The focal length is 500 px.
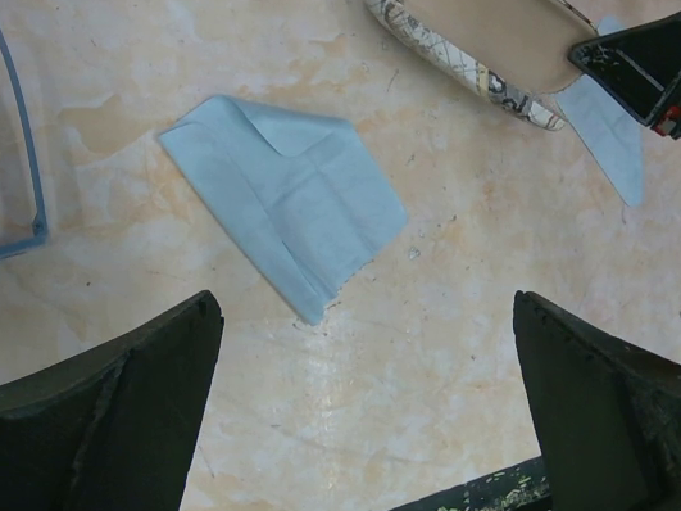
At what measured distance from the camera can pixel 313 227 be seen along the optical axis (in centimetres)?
31.0

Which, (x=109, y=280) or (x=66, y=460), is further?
(x=109, y=280)

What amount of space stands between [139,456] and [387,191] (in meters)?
0.259

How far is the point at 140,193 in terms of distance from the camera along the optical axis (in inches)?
10.64

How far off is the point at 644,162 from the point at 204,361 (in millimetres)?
475

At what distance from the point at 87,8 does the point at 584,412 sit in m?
0.293

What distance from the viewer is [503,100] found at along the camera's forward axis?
1.126 ft

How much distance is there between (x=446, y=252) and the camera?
355 millimetres

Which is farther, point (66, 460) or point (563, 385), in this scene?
point (563, 385)

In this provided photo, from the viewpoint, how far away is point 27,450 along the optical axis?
69mm

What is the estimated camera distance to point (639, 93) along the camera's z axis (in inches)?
12.13

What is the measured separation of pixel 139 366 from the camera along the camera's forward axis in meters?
0.100

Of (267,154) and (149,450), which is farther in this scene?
(267,154)

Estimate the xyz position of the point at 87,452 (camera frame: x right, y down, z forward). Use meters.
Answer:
(-0.041, 0.032, 0.083)

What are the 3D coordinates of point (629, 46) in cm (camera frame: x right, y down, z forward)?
(18.3, -13.3, 30.3)

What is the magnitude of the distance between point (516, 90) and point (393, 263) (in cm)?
15.4

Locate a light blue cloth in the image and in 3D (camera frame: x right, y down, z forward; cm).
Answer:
[286,197], at (-3.2, -3.5, 30.4)

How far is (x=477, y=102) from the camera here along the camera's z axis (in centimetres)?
37.4
